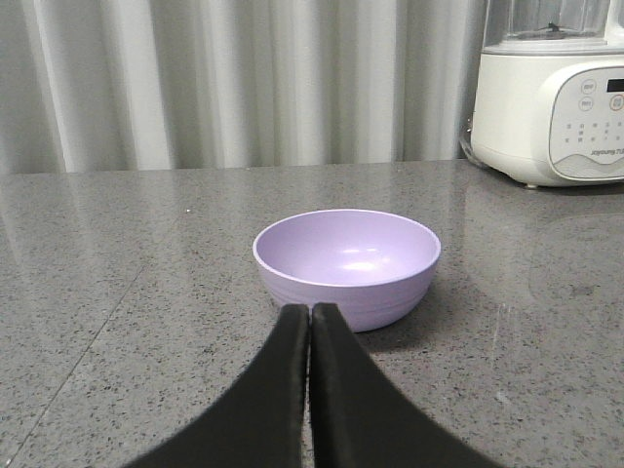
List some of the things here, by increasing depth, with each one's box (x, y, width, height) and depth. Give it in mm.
- purple plastic bowl: [253, 209, 188, 123], 392 mm
- white kitchen appliance: [464, 0, 160, 187], 560 mm
- white curtain: [0, 0, 484, 174], 765 mm

